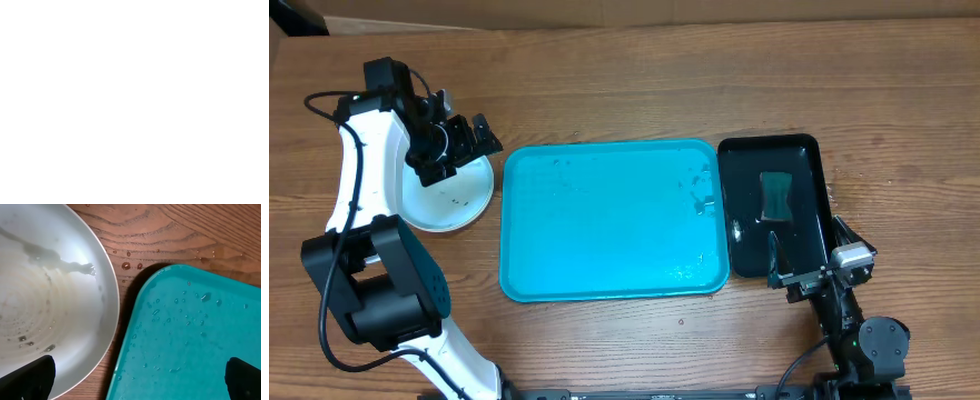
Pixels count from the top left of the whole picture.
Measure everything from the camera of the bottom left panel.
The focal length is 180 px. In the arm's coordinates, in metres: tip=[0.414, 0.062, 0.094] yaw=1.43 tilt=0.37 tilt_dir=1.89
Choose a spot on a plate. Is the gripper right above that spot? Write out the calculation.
Plate: at (26, 297)
Spot straight below the gripper: (112, 316)
Offset right in the picture ≈ -0.071 m
Offset up in the picture ≈ 0.021 m
Picture right, in the arm's axes = (cos(yaw), sin(yaw)) = (cos(1.43), sin(1.43)) = (0.140, 0.990)
Picture up, in the arm's axes = (-sin(yaw), cos(yaw)) = (-0.990, 0.140)
Move = offset right × picture right + offset up × picture up = -0.071 × (0.140, 0.990) + 0.021 × (-0.990, 0.140) = (-0.031, -0.067) m
Target = tip + move = (0.414, 0.062) + (-0.031, -0.067) = (0.383, -0.005) m
Distance to move = √((-0.031)² + (-0.067)²) = 0.074 m
Lined up (within 0.02 m)? 0.074 ≥ 0.02, so no
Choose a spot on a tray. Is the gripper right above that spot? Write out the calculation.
Tray: at (216, 335)
Spot straight below the gripper: (112, 316)
Offset right in the picture ≈ 0.149 m
Offset up in the picture ≈ -0.056 m
Picture right, in the arm's axes = (cos(yaw), sin(yaw)) = (cos(1.43), sin(1.43)) = (0.140, 0.990)
Picture up, in the arm's axes = (-sin(yaw), cos(yaw)) = (-0.990, 0.140)
Move = offset right × picture right + offset up × picture up = 0.149 × (0.140, 0.990) + (-0.056) × (-0.990, 0.140) = (0.076, 0.140) m
Target = tip + move = (0.414, 0.062) + (0.076, 0.140) = (0.490, 0.202) m
Distance to move = √(0.076² + 0.140²) = 0.159 m
Lined up (within 0.02 m)? 0.159 ≥ 0.02, so no
